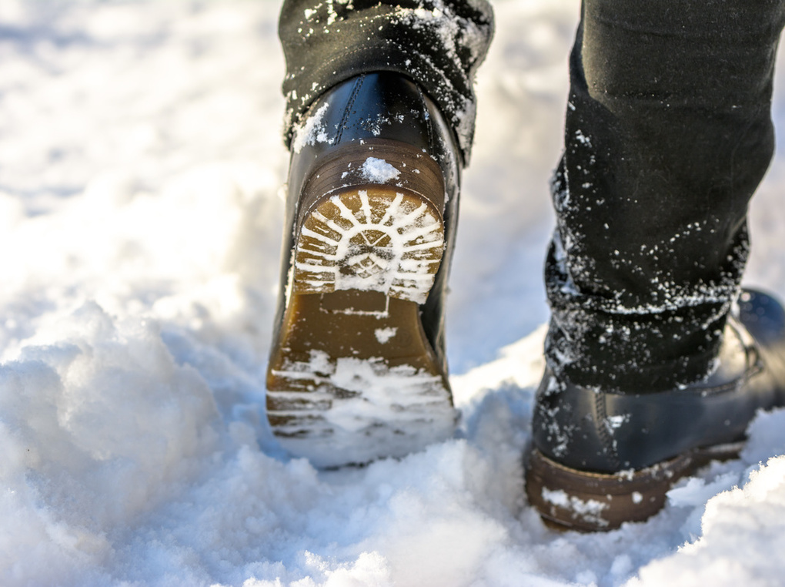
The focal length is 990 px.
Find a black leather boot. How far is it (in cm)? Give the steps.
Position in the image: (364, 277)
Opposite edges: (349, 463), (383, 73)
Apparent size = √((383 - 349)² + (463 - 73)²) = 391 px
Physical size ≈ 22.0 cm
Distance from the camera = focal length · physical size / apparent size = 990 · 22.0 / 391 = 55.7 cm
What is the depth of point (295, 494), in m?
0.579
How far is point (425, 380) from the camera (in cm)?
59.9
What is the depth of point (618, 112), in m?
0.524
